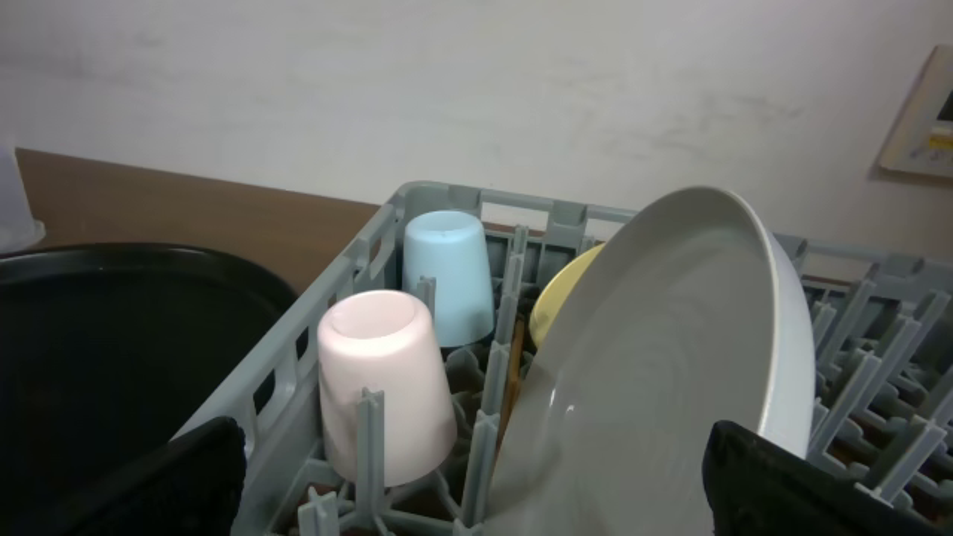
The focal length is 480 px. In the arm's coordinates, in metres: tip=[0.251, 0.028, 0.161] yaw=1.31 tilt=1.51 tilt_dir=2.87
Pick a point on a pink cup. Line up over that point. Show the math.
Pink cup: at (378, 350)
Spot straight below the gripper: below the image
Offset right in the image ≈ -0.038 m
Offset up in the image ≈ 0.115 m
Image right, in the arm's axes = (cos(yaw), sin(yaw)) = (cos(1.31), sin(1.31)) = (0.258, 0.966)
Image up, in the arm's axes = (-sin(yaw), cos(yaw)) = (-0.966, 0.258)
Move = offset right * image right + offset up * image up = -0.038 * (0.258, 0.966) + 0.115 * (-0.966, 0.258) = (-0.121, -0.007) m
Goal = tip + move = (0.251, 0.028) + (-0.121, -0.007) = (0.130, 0.021) m
Length of the move = sqrt((-0.121)^2 + (-0.007)^2) = 0.121 m
Lined up already (within 0.02 m)? 0.121 >= 0.02, so no
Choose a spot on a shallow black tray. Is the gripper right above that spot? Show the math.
Shallow black tray: at (134, 319)
Spot straight below the gripper: below the image
Offset right in the image ≈ -0.259 m
Offset up in the image ≈ 0.252 m
Image right, in the arm's axes = (cos(yaw), sin(yaw)) = (cos(1.31), sin(1.31)) = (0.258, 0.966)
Image up, in the arm's axes = (-sin(yaw), cos(yaw)) = (-0.966, 0.258)
Move = offset right * image right + offset up * image up = -0.259 * (0.258, 0.966) + 0.252 * (-0.966, 0.258) = (-0.310, -0.185) m
Goal = tip + move = (0.251, 0.028) + (-0.310, -0.185) = (-0.059, -0.157) m
Length of the move = sqrt((-0.310)^2 + (-0.185)^2) = 0.361 m
Lined up (within 0.02 m)? 0.361 >= 0.02, so no
